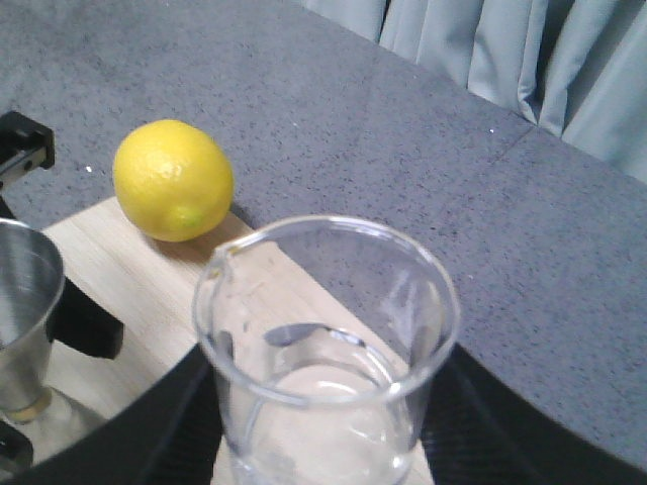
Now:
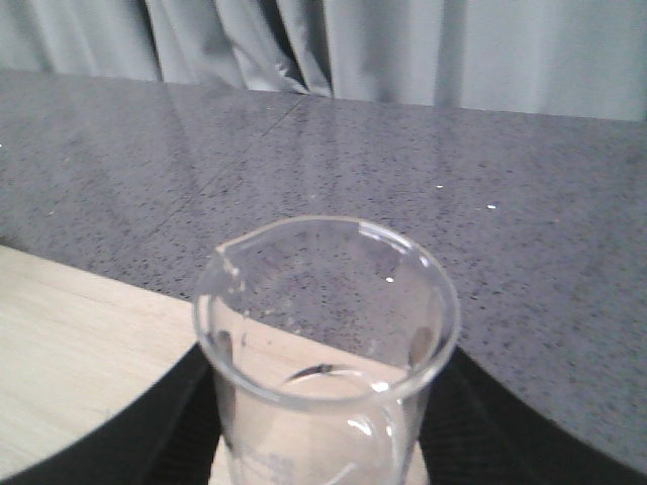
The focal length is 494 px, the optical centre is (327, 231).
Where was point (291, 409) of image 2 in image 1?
moved
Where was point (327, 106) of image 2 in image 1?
[556, 151]
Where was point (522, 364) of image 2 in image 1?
out of view
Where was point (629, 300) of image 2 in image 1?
out of view
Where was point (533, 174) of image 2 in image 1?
out of view
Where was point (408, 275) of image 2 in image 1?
moved
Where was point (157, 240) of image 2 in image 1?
hidden
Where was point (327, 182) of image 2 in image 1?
[559, 262]
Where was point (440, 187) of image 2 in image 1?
out of view
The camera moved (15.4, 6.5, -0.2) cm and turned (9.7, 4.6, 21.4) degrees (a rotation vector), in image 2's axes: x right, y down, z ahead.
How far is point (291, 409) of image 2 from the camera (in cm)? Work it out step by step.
Same point in image 1: it moved, so can't triangulate
Depth by eye ≈ 7.3 cm
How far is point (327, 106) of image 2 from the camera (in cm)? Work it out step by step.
Same point in image 1: (556, 151)
Lens distortion: small
Corrected for the turn = (556, 151) rotated by (-9.7, -4.6, -21.4) degrees = (478, 168)
Shift in x = 478 − 327 = 151 px
Pixels from centre = 478 − 327 = 151 px
Depth = (focal length × move right − pixels from centre × move ahead) / shift = (494 × 15.4 − 151 × (-0.2)) / 151 = (7607.6 − (-30.2)) / 151 = 7637.8 / 151 = 50.6 cm
